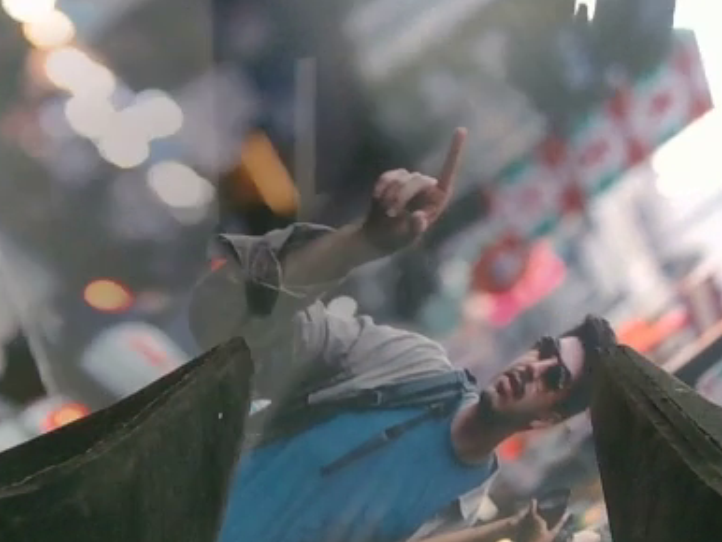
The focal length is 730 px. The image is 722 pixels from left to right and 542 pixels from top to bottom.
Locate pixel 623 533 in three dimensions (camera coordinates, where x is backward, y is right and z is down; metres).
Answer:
(-0.120, 0.045, 0.045)

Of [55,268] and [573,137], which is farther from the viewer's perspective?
[573,137]

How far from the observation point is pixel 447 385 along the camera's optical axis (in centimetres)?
21.4

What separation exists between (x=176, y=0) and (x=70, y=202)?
0.151ft

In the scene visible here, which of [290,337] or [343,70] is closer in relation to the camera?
[343,70]

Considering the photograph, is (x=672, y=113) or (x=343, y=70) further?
(x=672, y=113)

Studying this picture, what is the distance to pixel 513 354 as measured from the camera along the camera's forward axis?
0.710 feet

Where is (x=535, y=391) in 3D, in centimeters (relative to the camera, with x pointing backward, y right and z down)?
(-22.8, 5.6, 3.8)

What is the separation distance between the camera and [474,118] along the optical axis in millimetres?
172

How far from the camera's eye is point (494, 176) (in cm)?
18.2

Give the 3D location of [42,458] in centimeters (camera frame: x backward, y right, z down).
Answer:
(-9.3, -3.8, 2.2)

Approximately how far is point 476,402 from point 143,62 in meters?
0.135

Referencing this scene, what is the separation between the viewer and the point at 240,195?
16.5cm

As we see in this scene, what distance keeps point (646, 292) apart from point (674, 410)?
0.131 meters

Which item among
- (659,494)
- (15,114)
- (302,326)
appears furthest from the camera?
(302,326)

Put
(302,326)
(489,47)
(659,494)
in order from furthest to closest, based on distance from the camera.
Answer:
(302,326), (489,47), (659,494)

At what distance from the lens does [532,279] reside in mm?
203

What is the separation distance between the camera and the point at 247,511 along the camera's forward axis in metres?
0.215

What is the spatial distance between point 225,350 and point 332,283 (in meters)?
0.046

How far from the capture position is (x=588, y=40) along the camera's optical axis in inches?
6.71

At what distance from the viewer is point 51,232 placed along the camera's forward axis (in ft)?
0.516

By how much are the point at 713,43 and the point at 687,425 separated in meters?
0.129

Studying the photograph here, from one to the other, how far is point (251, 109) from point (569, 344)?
0.123 m
